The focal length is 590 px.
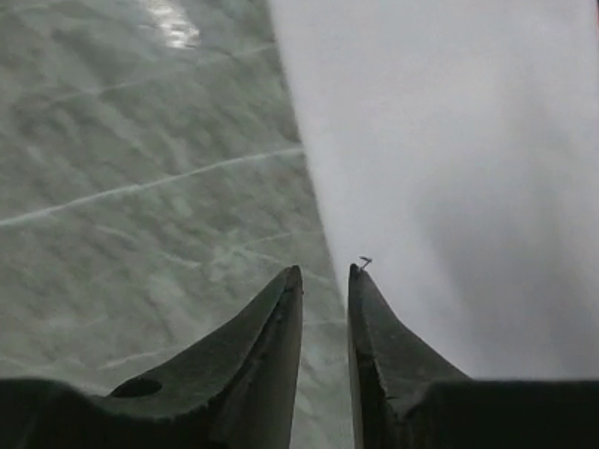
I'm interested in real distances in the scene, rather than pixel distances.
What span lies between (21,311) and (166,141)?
0.111m

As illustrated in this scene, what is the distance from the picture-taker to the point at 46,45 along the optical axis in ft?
0.745

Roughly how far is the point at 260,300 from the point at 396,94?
11.9 cm

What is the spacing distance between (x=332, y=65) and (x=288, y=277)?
9.9cm

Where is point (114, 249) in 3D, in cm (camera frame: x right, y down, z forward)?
(-7.8, 1.1, 25.4)

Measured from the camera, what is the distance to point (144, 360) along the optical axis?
27.3cm

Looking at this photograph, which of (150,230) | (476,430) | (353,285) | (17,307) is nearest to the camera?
(476,430)

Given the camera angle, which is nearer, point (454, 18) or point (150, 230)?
point (454, 18)

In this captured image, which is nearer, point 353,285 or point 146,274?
point 353,285

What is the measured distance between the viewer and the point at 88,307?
26.7cm

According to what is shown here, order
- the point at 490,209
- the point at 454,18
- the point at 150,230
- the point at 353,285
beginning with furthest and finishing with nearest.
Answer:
the point at 150,230
the point at 490,209
the point at 454,18
the point at 353,285

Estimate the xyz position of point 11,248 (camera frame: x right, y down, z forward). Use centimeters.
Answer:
(-12.5, 1.0, 26.2)

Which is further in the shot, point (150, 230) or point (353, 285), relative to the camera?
point (150, 230)

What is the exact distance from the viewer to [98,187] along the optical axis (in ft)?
0.803

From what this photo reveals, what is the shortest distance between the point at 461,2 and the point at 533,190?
2.94 inches

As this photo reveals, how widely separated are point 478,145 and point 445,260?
48 millimetres

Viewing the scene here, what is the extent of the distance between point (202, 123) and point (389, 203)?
0.079m

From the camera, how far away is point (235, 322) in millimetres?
107

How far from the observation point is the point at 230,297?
25.4cm

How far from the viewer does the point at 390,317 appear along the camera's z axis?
0.107 meters

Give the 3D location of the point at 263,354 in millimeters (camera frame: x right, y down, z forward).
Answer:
(-5, 20, 90)

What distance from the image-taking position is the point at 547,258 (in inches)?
8.80

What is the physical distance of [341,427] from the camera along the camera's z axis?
0.883ft
